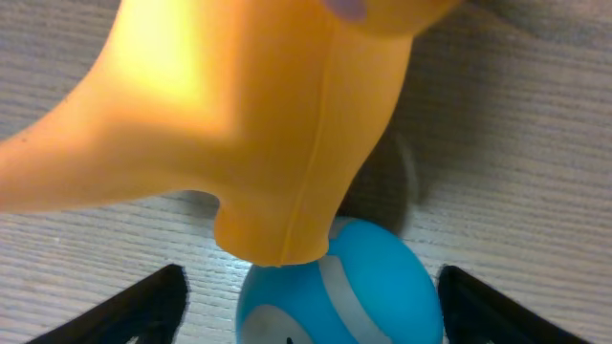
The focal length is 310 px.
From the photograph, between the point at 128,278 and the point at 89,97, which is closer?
the point at 89,97

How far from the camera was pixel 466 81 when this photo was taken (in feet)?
0.329

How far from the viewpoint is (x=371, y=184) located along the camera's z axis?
0.369 ft

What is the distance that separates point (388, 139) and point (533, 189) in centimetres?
5.6

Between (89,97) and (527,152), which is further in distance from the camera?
(527,152)

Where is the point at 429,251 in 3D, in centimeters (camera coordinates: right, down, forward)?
(4.7, 3.1, 12.0)

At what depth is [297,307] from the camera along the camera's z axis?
0.224 feet

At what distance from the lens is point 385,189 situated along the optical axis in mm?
113

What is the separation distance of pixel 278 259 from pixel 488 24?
0.094 metres

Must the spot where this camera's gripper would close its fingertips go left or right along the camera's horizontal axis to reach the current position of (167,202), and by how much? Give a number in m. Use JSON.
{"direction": "left", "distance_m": 0.052}

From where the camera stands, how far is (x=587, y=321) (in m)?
0.128

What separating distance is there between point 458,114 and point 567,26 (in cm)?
4.0

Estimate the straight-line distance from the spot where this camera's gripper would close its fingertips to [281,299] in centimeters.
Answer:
2.5

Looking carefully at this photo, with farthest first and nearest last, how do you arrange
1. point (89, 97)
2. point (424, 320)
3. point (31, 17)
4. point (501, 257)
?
point (501, 257)
point (31, 17)
point (424, 320)
point (89, 97)

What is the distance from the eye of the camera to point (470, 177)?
11.0cm

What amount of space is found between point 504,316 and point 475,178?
56mm

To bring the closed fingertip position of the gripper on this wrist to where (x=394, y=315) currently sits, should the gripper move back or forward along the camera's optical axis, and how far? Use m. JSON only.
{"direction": "back", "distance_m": 0.027}

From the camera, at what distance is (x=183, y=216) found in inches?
4.70

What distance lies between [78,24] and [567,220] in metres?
0.183

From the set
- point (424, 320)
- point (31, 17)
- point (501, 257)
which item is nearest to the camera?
point (424, 320)

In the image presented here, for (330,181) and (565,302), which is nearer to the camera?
(330,181)

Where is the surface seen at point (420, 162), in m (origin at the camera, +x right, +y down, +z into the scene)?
(0.039, -0.003, 0.109)

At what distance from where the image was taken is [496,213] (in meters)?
0.114

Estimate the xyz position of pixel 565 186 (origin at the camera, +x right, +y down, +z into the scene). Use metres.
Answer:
(0.092, 0.005, 0.110)

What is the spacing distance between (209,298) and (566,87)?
0.501ft

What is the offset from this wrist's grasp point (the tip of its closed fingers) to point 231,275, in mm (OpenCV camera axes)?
(-30, 9, 32)

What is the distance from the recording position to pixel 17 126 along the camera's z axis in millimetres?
111
